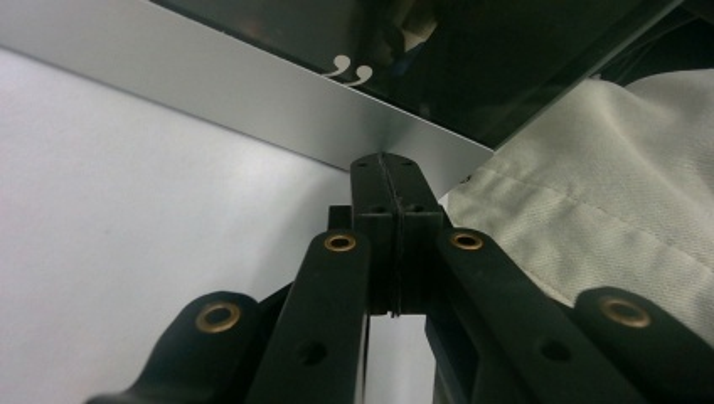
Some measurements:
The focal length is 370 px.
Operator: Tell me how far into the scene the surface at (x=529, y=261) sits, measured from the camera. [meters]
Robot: Maybe 0.137 meters.
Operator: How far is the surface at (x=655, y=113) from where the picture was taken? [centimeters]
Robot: Approximately 17.1 centimeters.
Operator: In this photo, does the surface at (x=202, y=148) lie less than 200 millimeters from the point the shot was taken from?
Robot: yes
